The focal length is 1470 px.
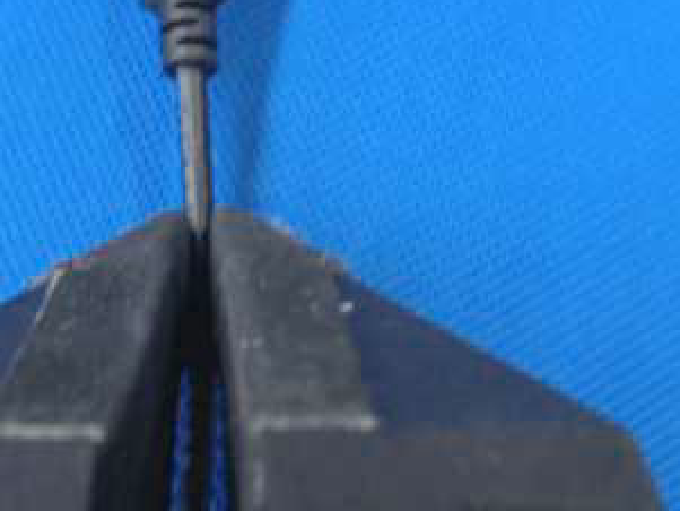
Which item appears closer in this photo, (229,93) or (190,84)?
(190,84)

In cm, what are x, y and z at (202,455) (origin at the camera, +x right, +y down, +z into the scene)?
(-1.4, 2.0, 14.5)

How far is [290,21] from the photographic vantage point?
0.182 meters

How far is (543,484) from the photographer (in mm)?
84

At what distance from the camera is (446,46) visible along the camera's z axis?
0.183 meters

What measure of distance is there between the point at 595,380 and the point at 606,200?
0.074 feet

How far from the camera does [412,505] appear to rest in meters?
0.082

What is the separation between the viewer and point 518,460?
87 millimetres

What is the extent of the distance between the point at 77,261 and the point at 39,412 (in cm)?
4.1

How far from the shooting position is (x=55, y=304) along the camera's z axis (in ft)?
0.386

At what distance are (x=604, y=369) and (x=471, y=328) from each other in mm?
16

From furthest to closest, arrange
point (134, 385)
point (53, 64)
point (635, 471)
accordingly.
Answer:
point (53, 64), point (134, 385), point (635, 471)

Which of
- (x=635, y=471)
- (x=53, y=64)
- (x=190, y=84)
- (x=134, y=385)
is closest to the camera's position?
(x=635, y=471)

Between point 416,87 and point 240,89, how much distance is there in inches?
0.85

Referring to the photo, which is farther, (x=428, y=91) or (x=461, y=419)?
(x=428, y=91)

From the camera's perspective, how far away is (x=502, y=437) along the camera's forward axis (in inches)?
3.55

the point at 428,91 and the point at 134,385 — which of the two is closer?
the point at 134,385

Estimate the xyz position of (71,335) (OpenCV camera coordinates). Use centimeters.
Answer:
(-2.0, 0.6, 11.0)

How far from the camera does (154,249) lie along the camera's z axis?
0.136m

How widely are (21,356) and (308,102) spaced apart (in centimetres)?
8.1

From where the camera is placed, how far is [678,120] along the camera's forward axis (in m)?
0.184

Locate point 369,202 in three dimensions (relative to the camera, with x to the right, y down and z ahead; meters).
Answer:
(0.003, -0.006, 0.176)
